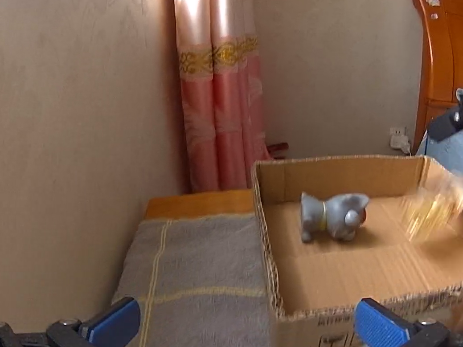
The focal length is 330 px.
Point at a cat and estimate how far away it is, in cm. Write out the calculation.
Position in the image: (334, 213)
Opposite edges: (334, 196), (334, 239)
Span in the image = 239 - 196 = 43 px
Physical span ≈ 4.6 cm
Depth = focal length × physical span / span in the image = 330 × 4.6 / 43 = 35.3 cm
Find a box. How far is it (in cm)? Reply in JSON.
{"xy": [407, 305], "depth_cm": 20.5}
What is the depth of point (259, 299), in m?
0.306
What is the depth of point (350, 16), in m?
1.114
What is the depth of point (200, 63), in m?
0.611
